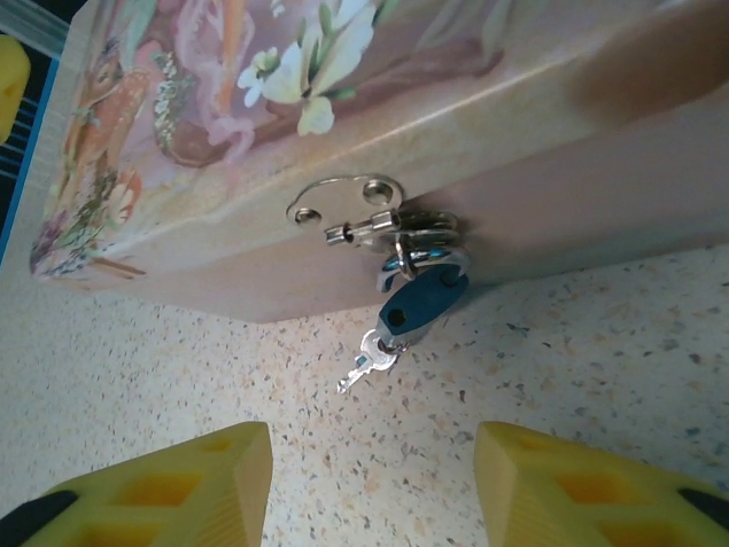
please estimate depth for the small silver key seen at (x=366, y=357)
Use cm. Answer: 16.0 centimetres
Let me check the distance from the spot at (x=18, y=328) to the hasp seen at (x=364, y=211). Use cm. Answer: 45.1 centimetres
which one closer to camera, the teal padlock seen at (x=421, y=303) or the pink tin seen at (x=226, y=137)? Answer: The pink tin
